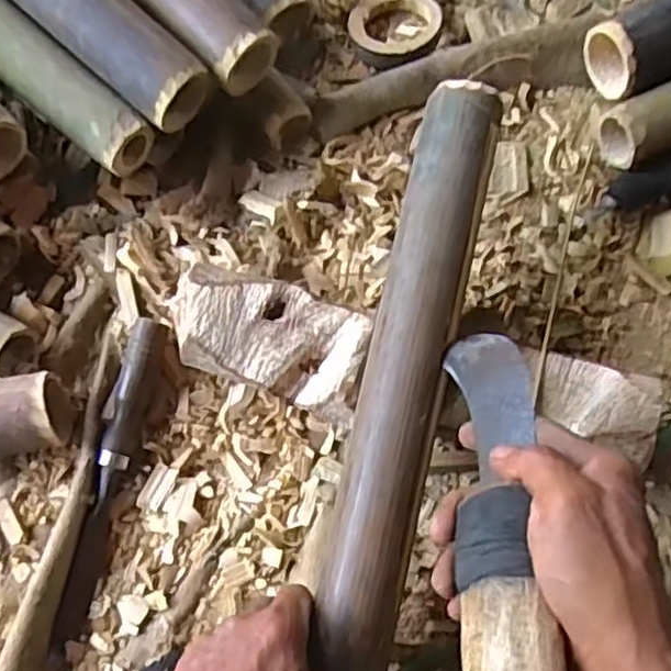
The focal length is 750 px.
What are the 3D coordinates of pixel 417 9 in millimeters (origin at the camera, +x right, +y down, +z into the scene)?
(67, -264, 631)

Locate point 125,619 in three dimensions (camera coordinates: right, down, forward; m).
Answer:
(-0.145, 0.197, 0.505)

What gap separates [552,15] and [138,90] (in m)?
0.336

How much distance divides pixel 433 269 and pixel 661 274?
20.9 cm

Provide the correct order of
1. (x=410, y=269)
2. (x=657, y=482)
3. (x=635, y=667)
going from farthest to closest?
(x=657, y=482) → (x=410, y=269) → (x=635, y=667)

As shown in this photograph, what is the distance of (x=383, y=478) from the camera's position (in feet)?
1.483

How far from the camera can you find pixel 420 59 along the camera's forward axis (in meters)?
0.597

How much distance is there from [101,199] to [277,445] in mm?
236

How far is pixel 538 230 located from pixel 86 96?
34.5cm

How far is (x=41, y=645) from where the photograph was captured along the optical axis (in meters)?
0.485

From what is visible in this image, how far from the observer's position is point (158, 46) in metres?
0.525

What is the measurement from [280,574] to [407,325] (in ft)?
0.648

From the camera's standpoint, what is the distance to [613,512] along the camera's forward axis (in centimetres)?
32.1

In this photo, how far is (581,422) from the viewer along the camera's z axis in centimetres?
48.7

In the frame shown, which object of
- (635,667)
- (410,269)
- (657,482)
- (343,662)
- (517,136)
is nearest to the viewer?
(635,667)

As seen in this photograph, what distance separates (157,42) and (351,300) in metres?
0.224

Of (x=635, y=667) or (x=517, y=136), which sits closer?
(x=635, y=667)

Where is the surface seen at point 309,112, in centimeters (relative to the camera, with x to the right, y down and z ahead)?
(-2.1, -17.1, 59.4)

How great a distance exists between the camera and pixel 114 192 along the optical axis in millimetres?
591

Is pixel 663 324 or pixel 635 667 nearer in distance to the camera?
pixel 635 667

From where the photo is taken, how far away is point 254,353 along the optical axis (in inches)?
20.30

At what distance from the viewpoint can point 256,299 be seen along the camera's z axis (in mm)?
514

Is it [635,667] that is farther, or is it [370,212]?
[370,212]
